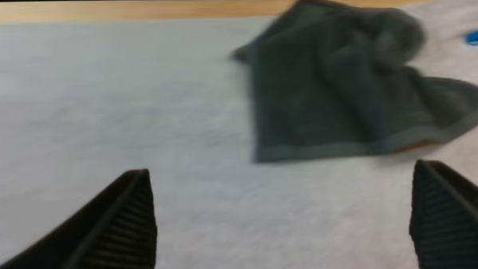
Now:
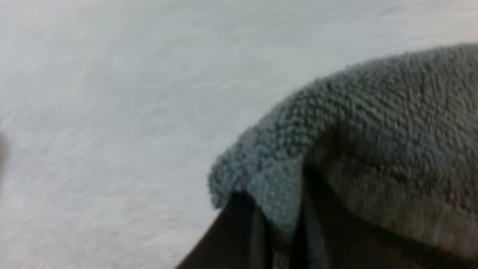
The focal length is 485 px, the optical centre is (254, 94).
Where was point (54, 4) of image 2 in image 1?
out of view
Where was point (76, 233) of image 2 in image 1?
out of view
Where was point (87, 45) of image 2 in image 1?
out of view
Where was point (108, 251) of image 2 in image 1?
out of view
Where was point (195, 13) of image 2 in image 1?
[33, 135]
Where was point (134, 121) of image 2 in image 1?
out of view
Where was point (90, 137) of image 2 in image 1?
out of view
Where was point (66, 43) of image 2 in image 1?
out of view
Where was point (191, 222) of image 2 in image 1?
out of view
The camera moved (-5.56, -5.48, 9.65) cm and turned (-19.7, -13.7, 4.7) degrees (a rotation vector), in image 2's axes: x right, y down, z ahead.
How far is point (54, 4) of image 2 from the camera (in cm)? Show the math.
Same point in image 1: out of view, so can't triangulate
Depth by eye ~ 54.8 cm
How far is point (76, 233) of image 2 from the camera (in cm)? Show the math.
Same point in image 1: out of view, so can't triangulate
Depth by eye ~ 44.1 cm
